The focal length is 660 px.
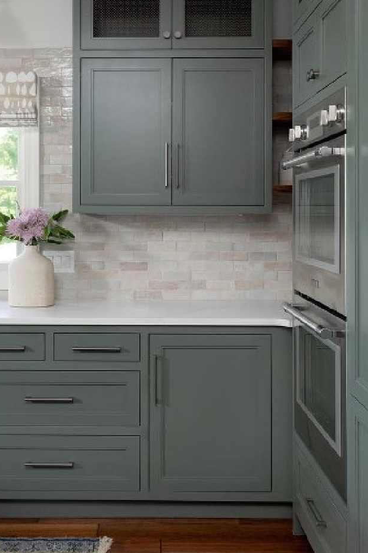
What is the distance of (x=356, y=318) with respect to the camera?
2035 mm

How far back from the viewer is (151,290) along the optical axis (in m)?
3.64

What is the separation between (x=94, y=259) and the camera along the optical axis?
3647 mm

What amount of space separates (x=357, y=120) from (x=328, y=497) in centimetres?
132

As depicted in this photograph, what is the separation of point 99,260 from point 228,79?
1.19 m

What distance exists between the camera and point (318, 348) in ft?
8.17

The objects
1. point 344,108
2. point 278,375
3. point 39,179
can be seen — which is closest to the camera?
point 344,108

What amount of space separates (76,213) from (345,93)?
1.70 metres

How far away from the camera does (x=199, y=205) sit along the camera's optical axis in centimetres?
332

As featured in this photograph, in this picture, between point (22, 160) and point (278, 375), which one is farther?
point (22, 160)

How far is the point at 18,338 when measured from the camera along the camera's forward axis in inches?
121

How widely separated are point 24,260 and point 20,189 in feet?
1.57

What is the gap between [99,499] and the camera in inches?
122

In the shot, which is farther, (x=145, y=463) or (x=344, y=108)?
(x=145, y=463)

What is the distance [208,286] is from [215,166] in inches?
27.3

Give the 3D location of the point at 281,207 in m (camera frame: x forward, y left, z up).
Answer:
(3.60, -0.53, 0.38)

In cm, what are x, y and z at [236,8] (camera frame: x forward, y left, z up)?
(327, -27, 135)

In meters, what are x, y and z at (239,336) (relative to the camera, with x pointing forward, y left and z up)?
(3.05, -0.25, -0.28)

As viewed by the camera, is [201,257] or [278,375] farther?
[201,257]

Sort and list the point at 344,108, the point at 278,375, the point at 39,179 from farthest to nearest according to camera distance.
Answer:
the point at 39,179 → the point at 278,375 → the point at 344,108

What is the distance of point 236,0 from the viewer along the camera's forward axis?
3.27 m

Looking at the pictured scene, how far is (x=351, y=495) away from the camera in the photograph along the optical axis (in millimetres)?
2093

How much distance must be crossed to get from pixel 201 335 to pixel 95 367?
51 centimetres
